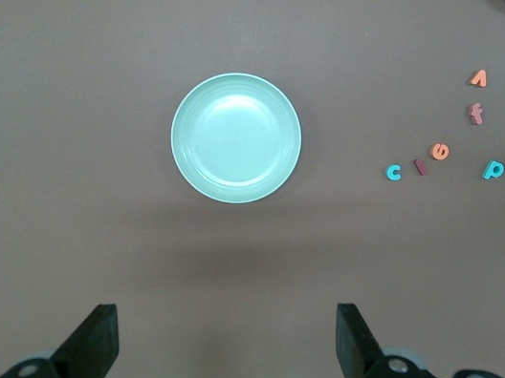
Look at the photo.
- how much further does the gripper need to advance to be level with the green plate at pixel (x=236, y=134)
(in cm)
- 42.6 cm
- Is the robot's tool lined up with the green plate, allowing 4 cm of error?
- no
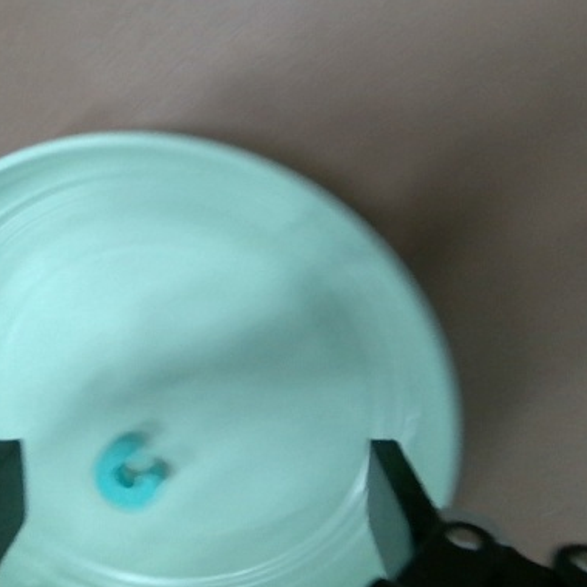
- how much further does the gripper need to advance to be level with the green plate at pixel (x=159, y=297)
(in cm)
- 3.9 cm
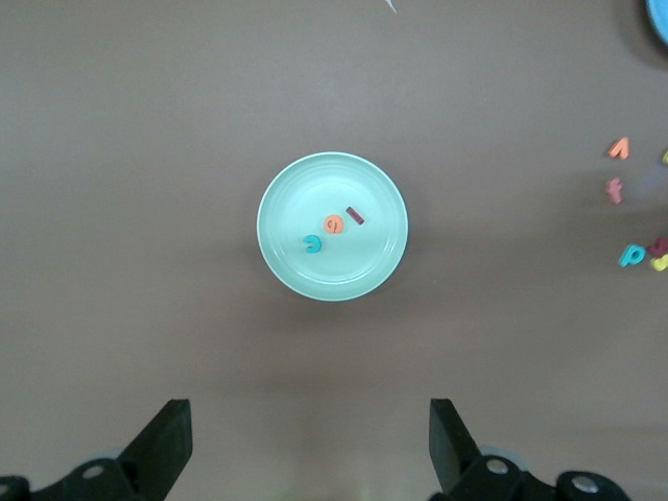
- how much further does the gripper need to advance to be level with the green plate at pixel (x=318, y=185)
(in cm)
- 38.4 cm
